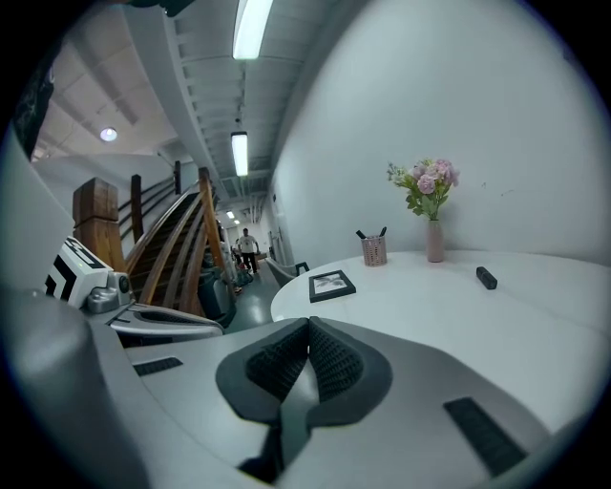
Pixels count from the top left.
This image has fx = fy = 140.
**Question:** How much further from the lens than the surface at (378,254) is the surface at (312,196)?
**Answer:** By about 3.1 feet.

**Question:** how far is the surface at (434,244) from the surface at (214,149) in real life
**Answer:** They're about 9.9 feet apart.

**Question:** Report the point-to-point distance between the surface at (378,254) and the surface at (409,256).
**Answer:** Roughly 0.5 feet in a straight line.

